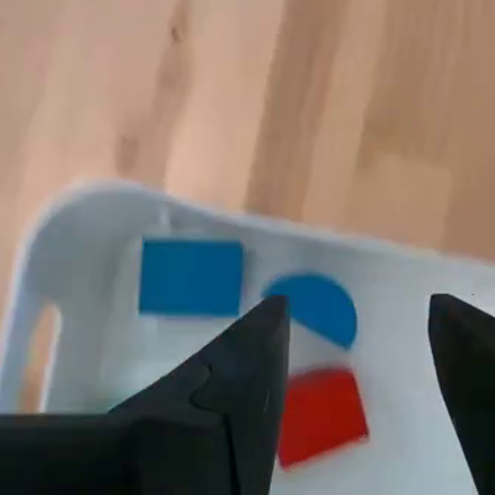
Query: To nudge the blue square block at (191, 278) with the gripper, which way should the gripper head, right or left, from the camera's view?
a) left b) right
Result: a
Query: If you stood behind the camera looking the way it points, which hand would be on the side of the white bin at (102, 218): right or left?
a) left b) right
Result: a
Query: In a mirror-image copy of this picture, where would the blue rounded block at (319, 304) be relative to the blue square block at (191, 278): right or left?
a) left b) right
Result: a
Query: Viewing this photo on a small screen that starts at the top and scrolls down, which of the red block at (322, 416) or the blue rounded block at (319, 304) comes into view last?
a) the blue rounded block b) the red block
Result: b
Query: Stitching this image onto the right end of a panorama, would the red block at (322, 416) sit nearer the stitch line than the far edge?
a) no b) yes
Result: a
